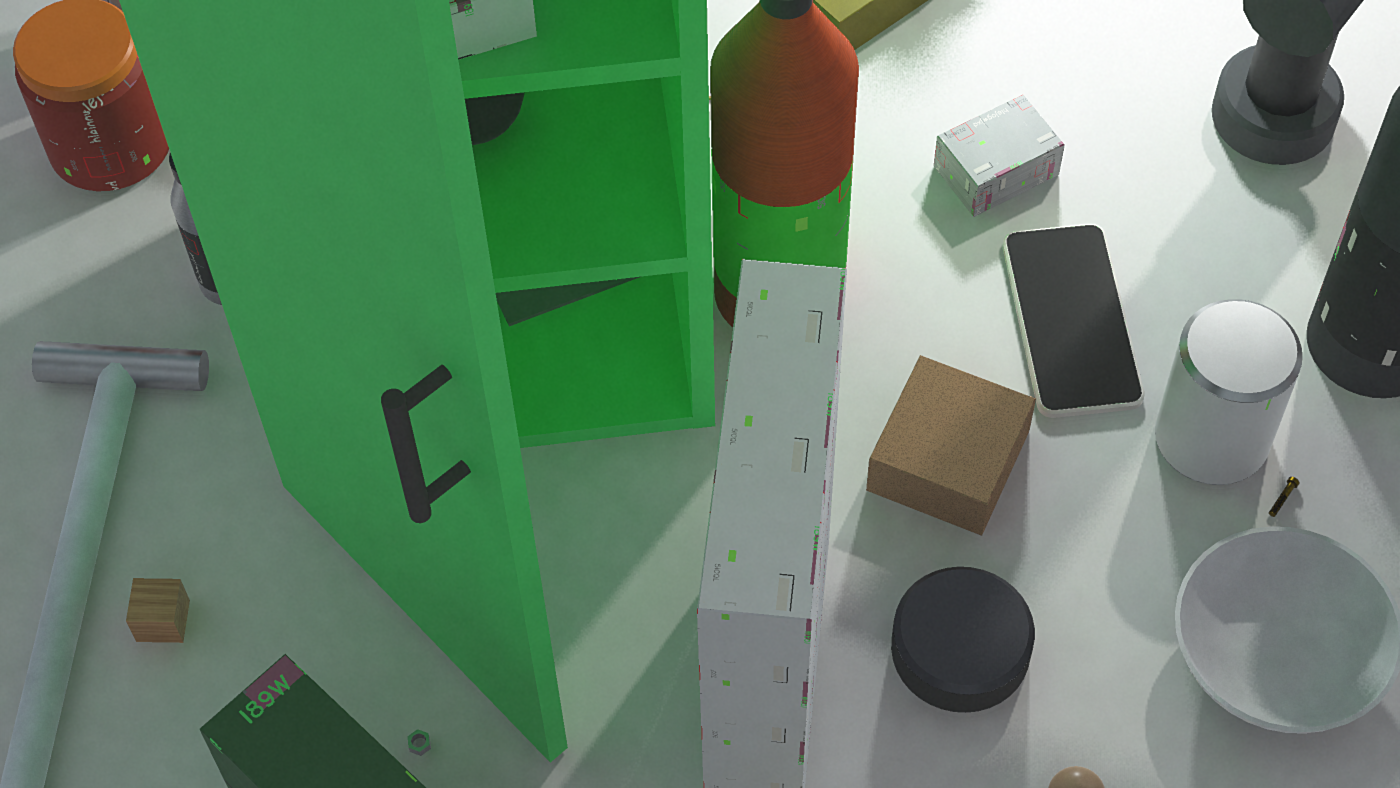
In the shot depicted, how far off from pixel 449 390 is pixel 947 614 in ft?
1.468

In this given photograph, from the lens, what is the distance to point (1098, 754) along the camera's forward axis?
1.427 meters

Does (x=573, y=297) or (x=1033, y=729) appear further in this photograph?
(x=573, y=297)

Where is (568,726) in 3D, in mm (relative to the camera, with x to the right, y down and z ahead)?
(-79, 201, 1442)

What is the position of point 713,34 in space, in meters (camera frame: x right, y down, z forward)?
(0.010, -0.259, 1.720)

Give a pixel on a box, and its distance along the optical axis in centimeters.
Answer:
(950, 444), 149.1 centimeters

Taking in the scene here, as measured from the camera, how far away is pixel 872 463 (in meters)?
1.490

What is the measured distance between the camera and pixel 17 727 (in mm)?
1422

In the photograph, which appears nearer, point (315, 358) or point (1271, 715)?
point (315, 358)

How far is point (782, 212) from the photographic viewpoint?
4.770ft

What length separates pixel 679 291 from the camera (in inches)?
59.90

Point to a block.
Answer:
[158, 610]

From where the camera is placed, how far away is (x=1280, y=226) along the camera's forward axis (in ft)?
5.331

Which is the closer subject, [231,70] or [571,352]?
[231,70]

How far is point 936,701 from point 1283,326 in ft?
1.020

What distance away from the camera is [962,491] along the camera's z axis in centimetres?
147.4

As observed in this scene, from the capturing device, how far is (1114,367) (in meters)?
1.559

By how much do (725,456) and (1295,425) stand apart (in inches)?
20.35

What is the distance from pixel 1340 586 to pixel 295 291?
0.668 metres
